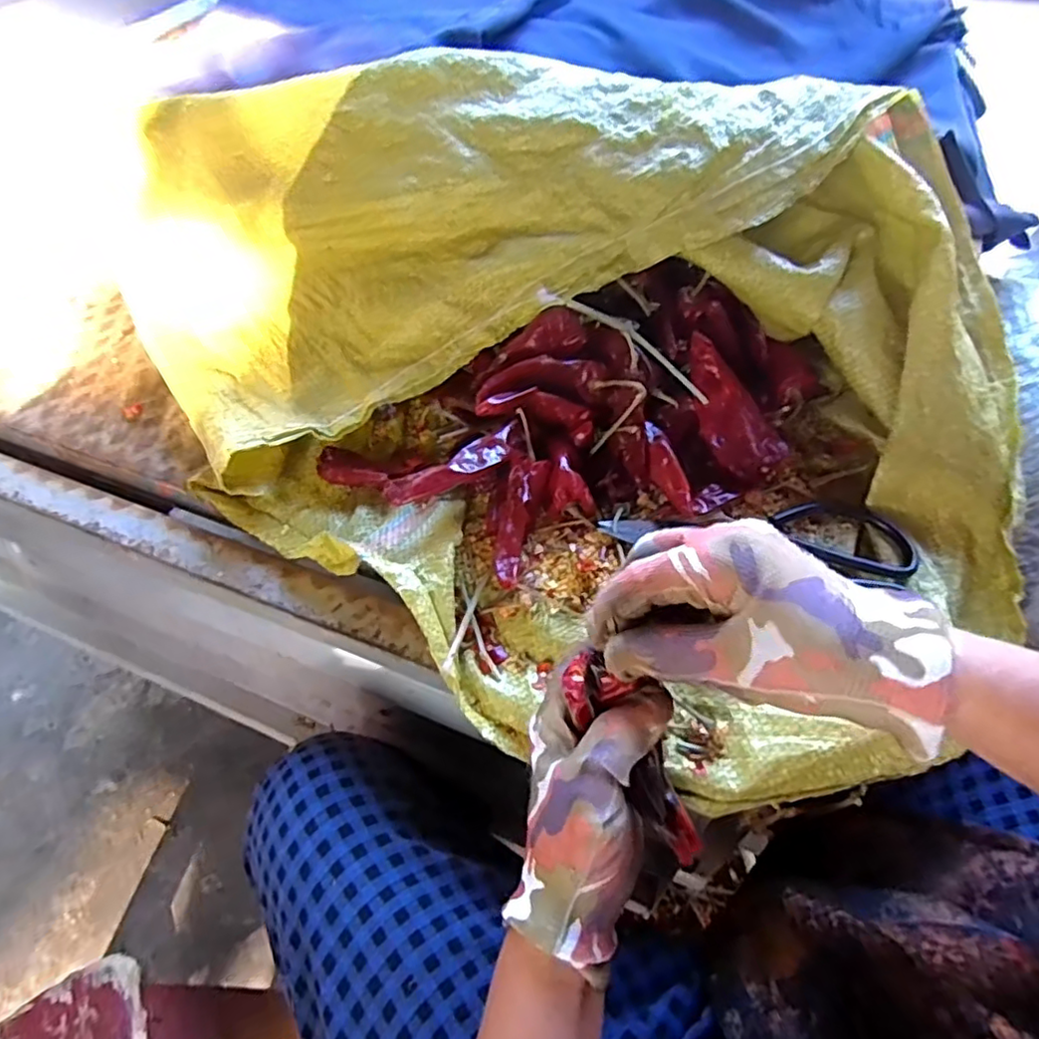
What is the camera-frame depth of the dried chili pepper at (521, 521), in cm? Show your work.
Edges: (540, 460), (501, 586)
Real size across the line of sight ≈ 8.3 cm
Size in the image = √((540 − 501)² + (586 − 460)²) = 132 px
Focal length ≈ 630 px
Depth = focal length × real size ÷ size in the image = 630 × 8.3 ÷ 132 = 39.6 cm
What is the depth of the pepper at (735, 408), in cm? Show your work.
Edges: (690, 336), (780, 464)
Real size across the line of sight ≈ 10.5 cm
Size in the image = √((780 − 690)² + (464 − 336)²) = 156 px
Depth = focal length × real size ÷ size in the image = 630 × 10.5 ÷ 156 = 42.4 cm
